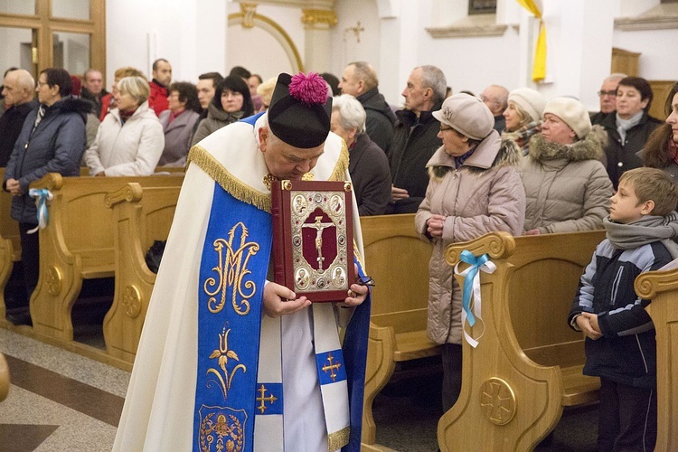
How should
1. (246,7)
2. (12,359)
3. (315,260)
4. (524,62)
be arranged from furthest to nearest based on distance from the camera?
1. (246,7)
2. (524,62)
3. (12,359)
4. (315,260)

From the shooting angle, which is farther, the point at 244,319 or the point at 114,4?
the point at 114,4

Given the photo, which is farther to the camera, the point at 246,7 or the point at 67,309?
the point at 246,7

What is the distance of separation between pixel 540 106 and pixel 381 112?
1102 mm

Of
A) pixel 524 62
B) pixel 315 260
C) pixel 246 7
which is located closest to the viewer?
pixel 315 260

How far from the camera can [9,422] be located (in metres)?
4.70

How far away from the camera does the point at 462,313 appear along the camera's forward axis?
400 cm

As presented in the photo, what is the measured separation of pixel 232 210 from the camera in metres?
2.75

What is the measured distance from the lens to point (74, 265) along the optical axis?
20.2ft

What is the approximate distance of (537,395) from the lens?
3.83 meters

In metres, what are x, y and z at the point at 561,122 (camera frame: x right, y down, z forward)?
(1.08, -0.50, 4.65)

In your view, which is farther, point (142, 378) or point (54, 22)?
point (54, 22)

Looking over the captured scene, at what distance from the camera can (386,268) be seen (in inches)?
188

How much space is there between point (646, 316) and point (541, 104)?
84.7 inches

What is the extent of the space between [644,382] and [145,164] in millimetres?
4233

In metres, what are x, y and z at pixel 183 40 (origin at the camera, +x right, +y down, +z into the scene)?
(-1.91, -2.28, 11.77)

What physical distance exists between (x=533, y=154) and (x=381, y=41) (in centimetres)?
980

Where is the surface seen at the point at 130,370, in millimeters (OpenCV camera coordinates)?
(-1234, 854, 5676)

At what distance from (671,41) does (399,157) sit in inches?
286

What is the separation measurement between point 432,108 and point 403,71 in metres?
8.78

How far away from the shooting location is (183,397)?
280 centimetres

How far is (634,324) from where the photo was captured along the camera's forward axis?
3.50 metres

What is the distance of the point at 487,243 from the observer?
151 inches
